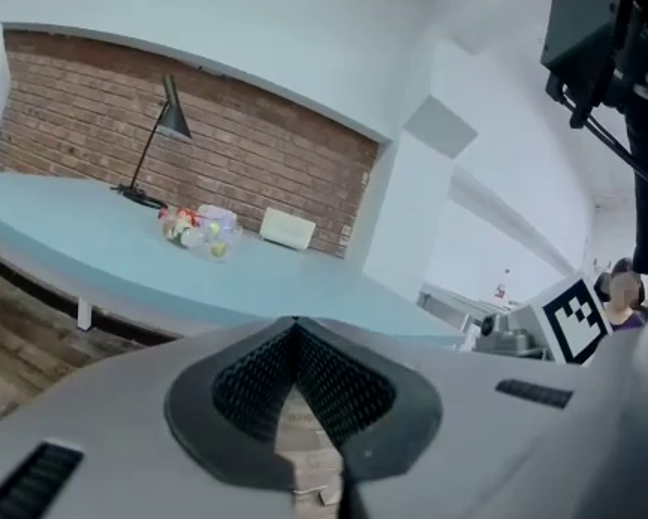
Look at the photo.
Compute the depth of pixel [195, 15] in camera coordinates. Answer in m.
0.514
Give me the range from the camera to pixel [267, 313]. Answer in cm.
30.4
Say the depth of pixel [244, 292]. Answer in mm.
340
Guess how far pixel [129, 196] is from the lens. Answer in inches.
23.8
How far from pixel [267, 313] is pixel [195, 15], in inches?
48.0
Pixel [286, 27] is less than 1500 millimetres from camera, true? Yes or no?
yes
